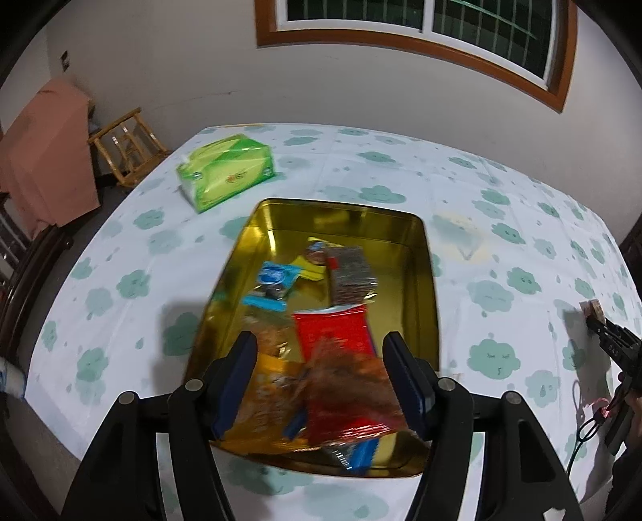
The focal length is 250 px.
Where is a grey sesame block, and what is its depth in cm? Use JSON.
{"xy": [351, 277], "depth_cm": 20.3}
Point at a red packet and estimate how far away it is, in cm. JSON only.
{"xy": [333, 333], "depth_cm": 18.1}
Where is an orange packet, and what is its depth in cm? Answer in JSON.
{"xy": [269, 385], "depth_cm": 14.8}
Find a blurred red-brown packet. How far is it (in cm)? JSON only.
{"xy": [349, 393], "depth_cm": 13.0}
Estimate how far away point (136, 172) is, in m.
1.043
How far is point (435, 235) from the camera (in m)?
0.289
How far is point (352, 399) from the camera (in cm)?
12.9
